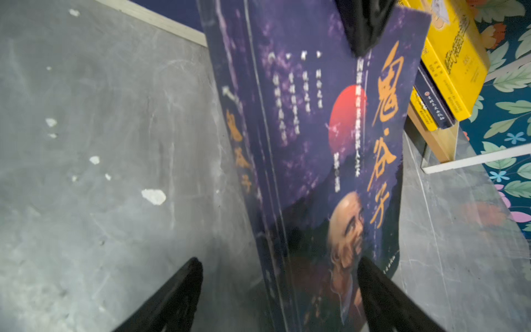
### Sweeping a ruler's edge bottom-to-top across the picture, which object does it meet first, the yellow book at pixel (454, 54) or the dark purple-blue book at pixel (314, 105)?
The dark purple-blue book.

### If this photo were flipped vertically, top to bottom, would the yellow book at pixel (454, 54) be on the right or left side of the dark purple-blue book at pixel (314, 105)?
Right.

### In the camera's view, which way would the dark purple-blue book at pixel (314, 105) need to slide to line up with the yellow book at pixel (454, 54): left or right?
Right.

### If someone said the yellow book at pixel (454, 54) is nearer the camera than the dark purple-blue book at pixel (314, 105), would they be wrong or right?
Wrong.

